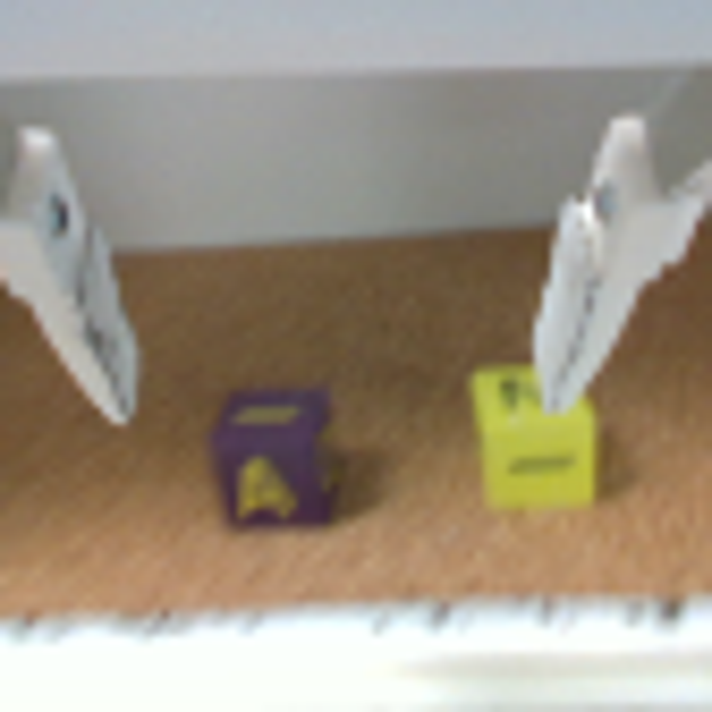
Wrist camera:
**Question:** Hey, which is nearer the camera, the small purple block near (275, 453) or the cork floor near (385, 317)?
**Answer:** The small purple block.

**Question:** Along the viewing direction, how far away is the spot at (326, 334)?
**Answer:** 39.5 centimetres.

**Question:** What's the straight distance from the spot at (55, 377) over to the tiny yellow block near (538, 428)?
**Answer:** 21.2 centimetres.

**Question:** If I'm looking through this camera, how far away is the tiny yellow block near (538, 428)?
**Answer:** 26.9 centimetres.

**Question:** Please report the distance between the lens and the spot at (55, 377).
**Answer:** 37.6 centimetres.

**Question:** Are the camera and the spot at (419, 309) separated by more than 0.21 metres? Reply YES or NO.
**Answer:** YES.

